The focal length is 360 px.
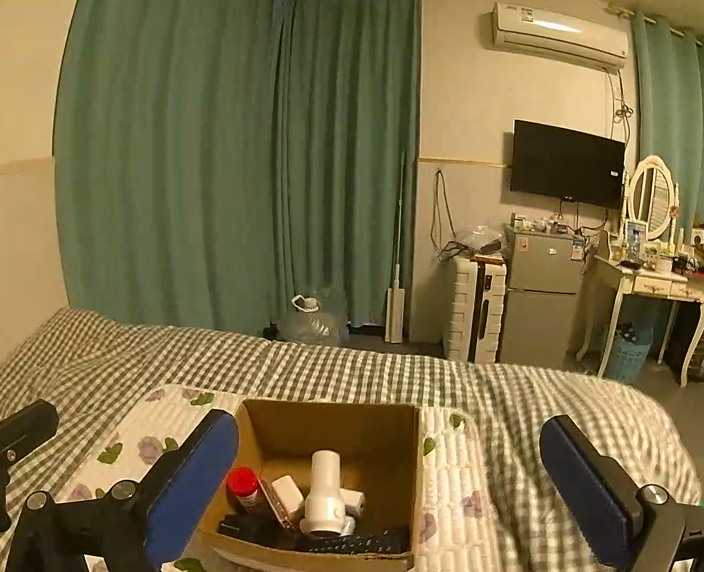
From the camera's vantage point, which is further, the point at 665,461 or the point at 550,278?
the point at 550,278

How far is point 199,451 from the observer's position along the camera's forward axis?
83 mm

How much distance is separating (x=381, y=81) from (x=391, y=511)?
225.3 centimetres

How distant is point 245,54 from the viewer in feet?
5.589

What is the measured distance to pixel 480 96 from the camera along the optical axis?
185.5 cm

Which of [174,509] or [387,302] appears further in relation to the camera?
[387,302]

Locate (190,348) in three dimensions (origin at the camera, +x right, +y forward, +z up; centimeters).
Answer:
(-33.9, 69.4, -12.5)

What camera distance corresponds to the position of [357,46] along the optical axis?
1.965 meters

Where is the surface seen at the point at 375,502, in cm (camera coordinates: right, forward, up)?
(2.3, 38.3, -26.1)

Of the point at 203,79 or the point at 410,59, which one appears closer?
the point at 203,79

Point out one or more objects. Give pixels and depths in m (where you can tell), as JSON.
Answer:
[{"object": "small white box", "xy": [289, 489], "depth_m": 0.360}, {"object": "red-capped jar", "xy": [243, 488], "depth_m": 0.341}, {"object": "white suitcase", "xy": [474, 308], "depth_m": 1.757}, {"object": "open cardboard box", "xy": [403, 497]}, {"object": "dark remote", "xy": [359, 542], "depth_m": 0.283}, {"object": "grey checked cover", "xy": [597, 402], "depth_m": 0.419}]

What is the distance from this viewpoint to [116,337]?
74.3 cm

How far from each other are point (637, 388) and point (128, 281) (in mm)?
2595

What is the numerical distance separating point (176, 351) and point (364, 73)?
2.002 m

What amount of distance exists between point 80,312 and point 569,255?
2.051 meters

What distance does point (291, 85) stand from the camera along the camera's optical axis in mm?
2128

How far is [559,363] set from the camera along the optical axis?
1752mm

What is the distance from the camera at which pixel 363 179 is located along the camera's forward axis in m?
2.165
